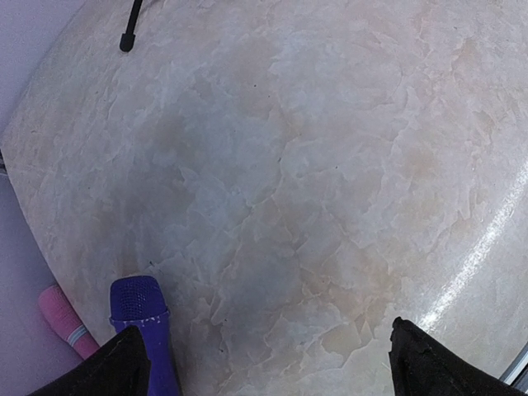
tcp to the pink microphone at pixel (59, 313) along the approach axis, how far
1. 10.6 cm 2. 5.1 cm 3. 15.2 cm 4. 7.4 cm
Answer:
1. 10.6 cm
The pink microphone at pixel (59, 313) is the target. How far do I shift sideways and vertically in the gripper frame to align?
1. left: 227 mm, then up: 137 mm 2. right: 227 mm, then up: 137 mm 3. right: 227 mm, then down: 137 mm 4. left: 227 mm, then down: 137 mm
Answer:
4. left: 227 mm, then down: 137 mm
